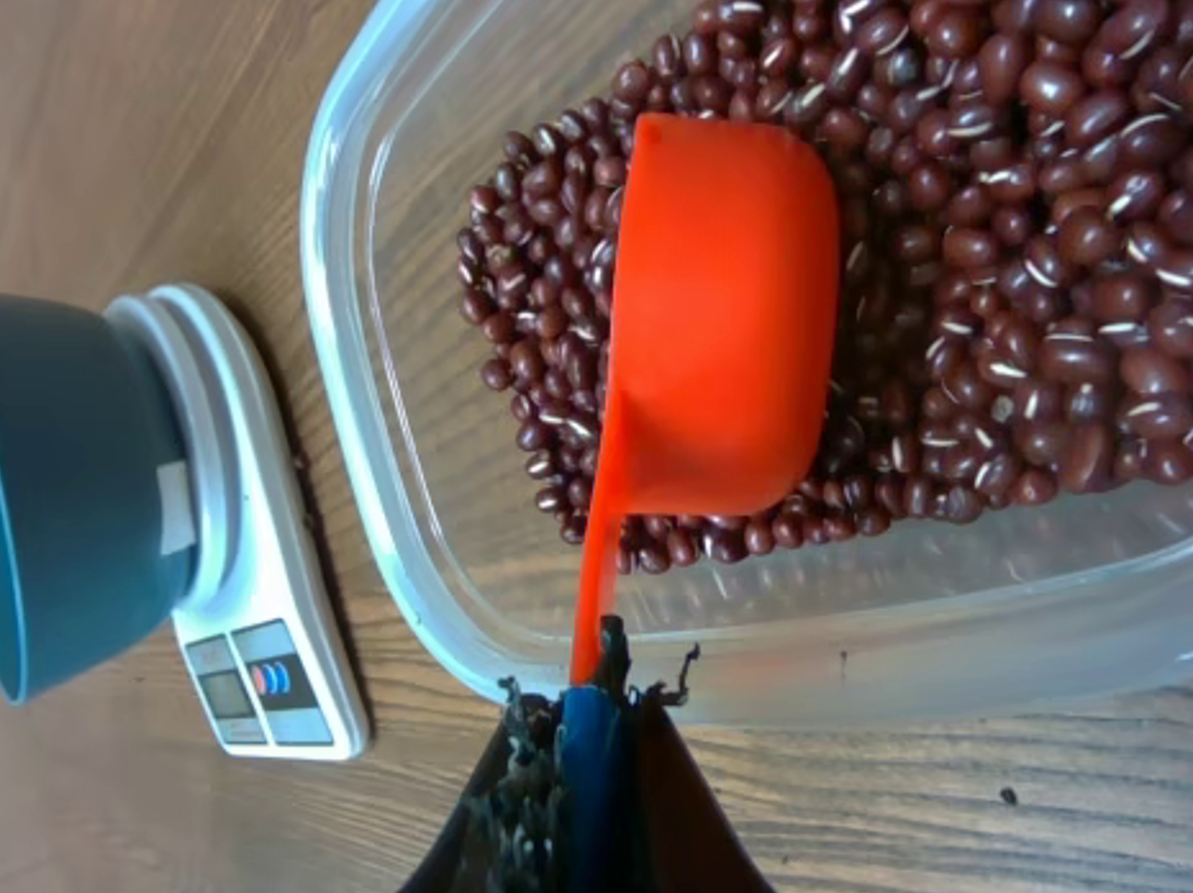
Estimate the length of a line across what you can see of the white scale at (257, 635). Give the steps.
True size ≈ 21.4 cm
Edge pixels: (158, 287), (295, 758)
Size in the image = √((295 - 158)² + (758 - 287)²) = 491 px
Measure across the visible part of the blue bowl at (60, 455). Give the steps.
True size ≈ 13.9 cm
Edge pixels: (25, 299), (102, 660)
Size in the image = √((102 - 25)² + (660 - 299)²) = 369 px
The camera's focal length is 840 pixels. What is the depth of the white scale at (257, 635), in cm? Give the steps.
Distance from the camera = focal length × true size / size in the image = 840 × 21.4 / 491 = 36.6 cm
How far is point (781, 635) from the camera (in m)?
0.187
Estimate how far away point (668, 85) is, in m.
0.140
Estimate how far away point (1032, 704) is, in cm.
15.0
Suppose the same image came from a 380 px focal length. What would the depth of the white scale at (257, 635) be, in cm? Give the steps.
Distance from the camera = focal length × true size / size in the image = 380 × 21.4 / 491 = 16.6 cm
